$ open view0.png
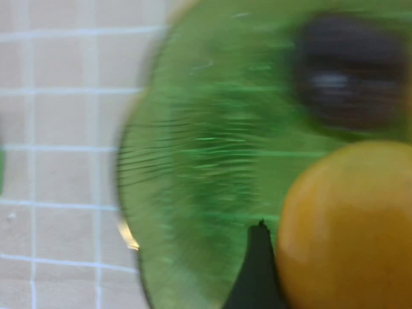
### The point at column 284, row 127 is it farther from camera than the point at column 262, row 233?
Yes.

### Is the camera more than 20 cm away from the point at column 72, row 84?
Yes.

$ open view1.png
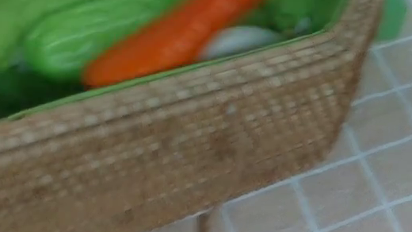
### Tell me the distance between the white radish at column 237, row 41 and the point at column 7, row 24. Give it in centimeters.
14.1

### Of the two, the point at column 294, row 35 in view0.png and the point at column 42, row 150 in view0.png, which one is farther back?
point at column 42, row 150 in view0.png

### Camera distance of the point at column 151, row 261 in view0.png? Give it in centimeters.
25.0

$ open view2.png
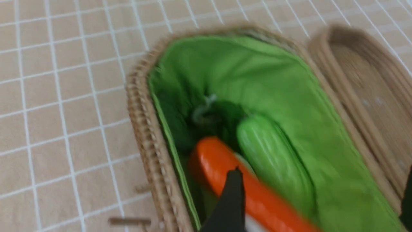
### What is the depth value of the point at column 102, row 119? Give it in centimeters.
37.3

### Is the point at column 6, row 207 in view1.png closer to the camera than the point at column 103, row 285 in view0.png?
No.

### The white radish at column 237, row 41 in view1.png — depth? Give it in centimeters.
44.0

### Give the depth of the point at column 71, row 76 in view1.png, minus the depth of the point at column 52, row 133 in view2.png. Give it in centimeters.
9.0

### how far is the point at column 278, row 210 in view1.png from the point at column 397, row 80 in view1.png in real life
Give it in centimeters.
13.6

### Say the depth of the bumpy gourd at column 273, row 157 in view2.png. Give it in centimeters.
31.0

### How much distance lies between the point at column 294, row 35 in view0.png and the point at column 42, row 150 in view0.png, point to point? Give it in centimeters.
18.6

